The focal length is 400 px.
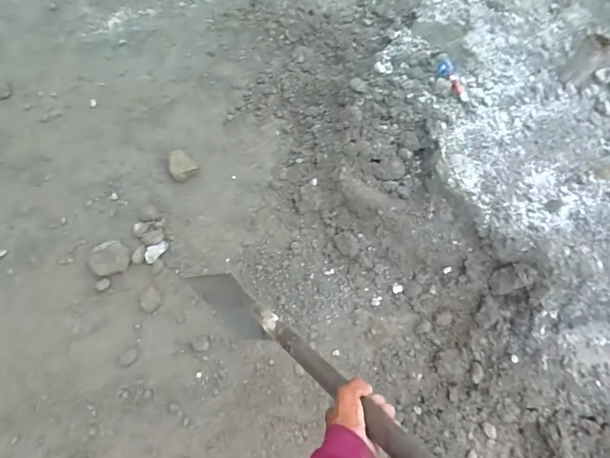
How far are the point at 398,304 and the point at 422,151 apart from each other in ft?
1.746

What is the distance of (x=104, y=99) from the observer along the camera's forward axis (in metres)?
1.666

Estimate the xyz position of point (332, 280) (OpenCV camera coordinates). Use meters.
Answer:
(0.095, 0.174, 1.359)

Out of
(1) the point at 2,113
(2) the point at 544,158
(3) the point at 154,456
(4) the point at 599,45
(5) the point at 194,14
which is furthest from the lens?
(5) the point at 194,14

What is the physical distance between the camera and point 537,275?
1.191 m

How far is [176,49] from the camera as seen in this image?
1.790 m

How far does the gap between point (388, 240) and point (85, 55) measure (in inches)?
60.64

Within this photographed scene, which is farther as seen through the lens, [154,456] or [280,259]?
[280,259]

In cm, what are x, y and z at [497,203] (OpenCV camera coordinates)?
(58.9, -7.7, 121.1)

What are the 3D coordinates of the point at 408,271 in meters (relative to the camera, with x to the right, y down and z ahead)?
(0.347, 0.141, 1.334)

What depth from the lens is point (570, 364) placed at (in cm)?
121.4

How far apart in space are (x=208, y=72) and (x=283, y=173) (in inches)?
23.08

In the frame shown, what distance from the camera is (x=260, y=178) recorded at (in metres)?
1.527

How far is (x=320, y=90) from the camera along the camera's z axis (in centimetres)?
158.3

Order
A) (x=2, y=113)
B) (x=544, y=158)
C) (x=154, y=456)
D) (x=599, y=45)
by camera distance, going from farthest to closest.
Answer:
(x=2, y=113), (x=599, y=45), (x=544, y=158), (x=154, y=456)

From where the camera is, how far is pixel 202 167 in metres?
1.499

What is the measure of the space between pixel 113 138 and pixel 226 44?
64.2 cm

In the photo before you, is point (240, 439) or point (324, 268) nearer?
point (240, 439)

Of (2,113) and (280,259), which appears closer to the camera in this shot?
(280,259)

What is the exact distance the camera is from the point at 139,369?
48.93 inches

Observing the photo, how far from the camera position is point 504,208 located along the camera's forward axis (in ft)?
3.944

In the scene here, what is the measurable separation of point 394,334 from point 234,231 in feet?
2.146

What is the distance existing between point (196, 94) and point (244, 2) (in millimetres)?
585
